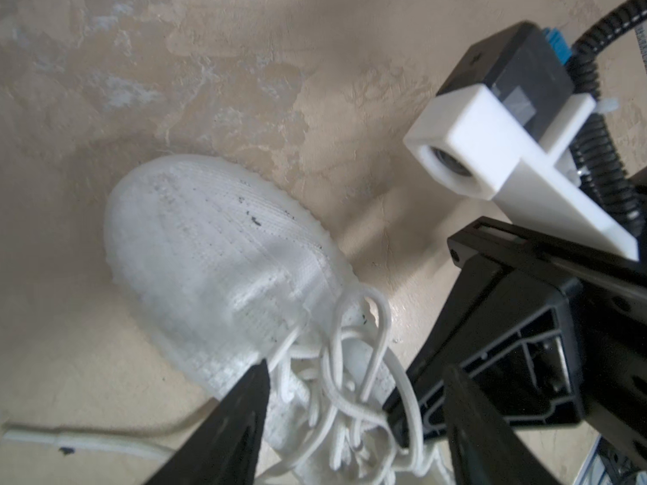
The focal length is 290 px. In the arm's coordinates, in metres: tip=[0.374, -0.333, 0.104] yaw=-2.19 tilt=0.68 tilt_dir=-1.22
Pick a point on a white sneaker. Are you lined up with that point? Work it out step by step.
White sneaker: at (238, 273)
Going straight down, the gripper lands at: (319, 350)
Gap right in the picture ≈ -0.031 m
Gap up in the picture ≈ 0.030 m
Picture right, in the arm's axes = (cos(yaw), sin(yaw)) = (cos(-2.19), sin(-2.19)) = (-0.580, -0.814)
Picture up, in the arm's axes = (-sin(yaw), cos(yaw)) = (0.814, -0.580)
Move = gap right × picture right + gap up × picture up = -0.031 × (-0.580, -0.814) + 0.030 × (0.814, -0.580) = (0.042, 0.008) m
Goal = tip + move = (0.374, -0.333) + (0.042, 0.008) = (0.416, -0.325) m
Distance to move = √(0.042² + 0.008²) = 0.043 m
Lined up (within 0.02 m)? 0.043 ≥ 0.02, so no
